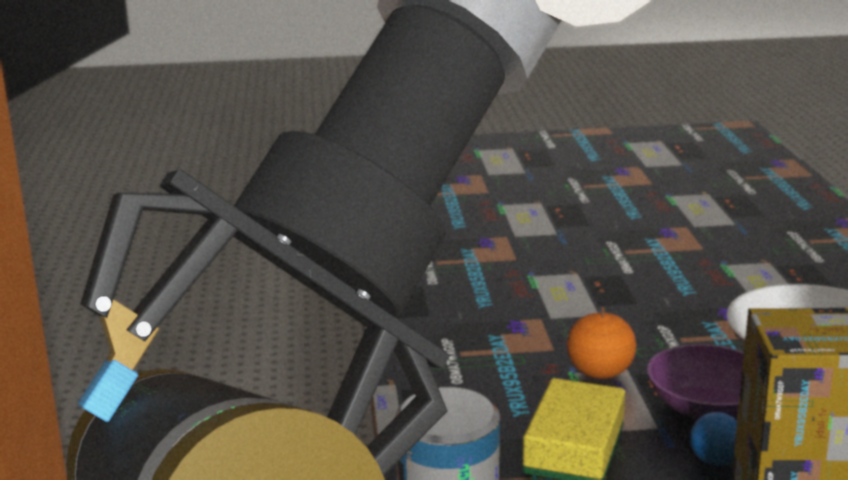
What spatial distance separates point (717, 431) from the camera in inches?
37.60

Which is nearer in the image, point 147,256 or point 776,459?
point 776,459

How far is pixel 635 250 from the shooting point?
4.531ft

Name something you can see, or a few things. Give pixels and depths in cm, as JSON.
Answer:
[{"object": "bottle", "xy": [212, 437], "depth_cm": 30.1}, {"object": "bowl", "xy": [698, 379], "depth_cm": 109.1}]

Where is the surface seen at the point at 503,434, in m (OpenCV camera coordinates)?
(0.068, 0.166, 1.026)

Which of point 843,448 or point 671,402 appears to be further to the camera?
point 671,402

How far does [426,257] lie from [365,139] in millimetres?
45

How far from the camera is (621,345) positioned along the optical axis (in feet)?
3.547

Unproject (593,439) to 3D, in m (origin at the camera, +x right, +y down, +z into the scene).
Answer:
(0.134, 0.158, 0.952)

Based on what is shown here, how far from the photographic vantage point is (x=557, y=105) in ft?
14.489

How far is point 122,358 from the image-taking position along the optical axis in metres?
0.383

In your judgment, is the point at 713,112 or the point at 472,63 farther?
the point at 713,112

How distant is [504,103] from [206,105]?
1113 millimetres

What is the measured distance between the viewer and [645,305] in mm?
1249

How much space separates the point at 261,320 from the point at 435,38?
2.471 m

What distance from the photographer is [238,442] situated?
0.304m

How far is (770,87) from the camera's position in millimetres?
4584

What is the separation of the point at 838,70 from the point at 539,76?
119.1cm
